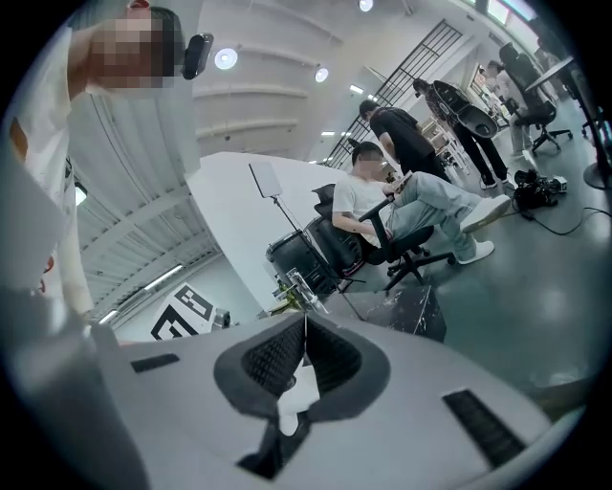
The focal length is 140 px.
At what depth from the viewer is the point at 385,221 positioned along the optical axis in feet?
2.879

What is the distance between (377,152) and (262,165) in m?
1.117

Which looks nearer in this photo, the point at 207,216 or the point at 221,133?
the point at 207,216

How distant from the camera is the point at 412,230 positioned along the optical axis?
78.4cm

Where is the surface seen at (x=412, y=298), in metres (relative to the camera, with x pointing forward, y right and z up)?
(0.250, 0.226, -0.118)

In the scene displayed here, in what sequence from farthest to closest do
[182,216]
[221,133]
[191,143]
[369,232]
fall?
[221,133] > [182,216] > [191,143] > [369,232]

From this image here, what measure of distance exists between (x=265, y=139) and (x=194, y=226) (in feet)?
15.083

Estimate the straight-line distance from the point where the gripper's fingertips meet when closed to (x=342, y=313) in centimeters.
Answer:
33.7

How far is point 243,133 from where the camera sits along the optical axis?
430.0 cm

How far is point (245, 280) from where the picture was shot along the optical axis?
134.2 centimetres

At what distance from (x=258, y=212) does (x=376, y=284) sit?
165.1 centimetres

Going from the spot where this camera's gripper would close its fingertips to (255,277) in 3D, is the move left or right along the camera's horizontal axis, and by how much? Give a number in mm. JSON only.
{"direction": "left", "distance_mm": 488}

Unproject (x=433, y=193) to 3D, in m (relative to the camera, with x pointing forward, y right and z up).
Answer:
(0.636, 0.731, 0.273)

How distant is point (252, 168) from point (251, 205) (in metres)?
0.594

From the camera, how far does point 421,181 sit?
0.712 meters

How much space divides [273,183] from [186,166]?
3.565ft

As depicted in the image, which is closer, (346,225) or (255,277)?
(346,225)

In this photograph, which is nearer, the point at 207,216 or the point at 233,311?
the point at 207,216

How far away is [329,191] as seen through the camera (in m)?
1.231

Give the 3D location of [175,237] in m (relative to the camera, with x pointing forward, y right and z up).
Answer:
(2.529, -2.825, 0.087)

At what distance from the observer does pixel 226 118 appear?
3431mm

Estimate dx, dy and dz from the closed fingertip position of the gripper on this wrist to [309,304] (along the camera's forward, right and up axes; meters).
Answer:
(0.533, 0.028, -0.240)

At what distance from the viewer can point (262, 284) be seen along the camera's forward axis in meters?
1.389

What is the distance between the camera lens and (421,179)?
714 millimetres

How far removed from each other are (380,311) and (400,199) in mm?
916

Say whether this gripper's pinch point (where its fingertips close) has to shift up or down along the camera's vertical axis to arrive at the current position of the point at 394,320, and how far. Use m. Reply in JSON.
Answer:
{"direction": "down", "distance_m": 0.101}

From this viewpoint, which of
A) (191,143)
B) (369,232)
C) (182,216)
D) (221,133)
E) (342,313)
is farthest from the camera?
(221,133)
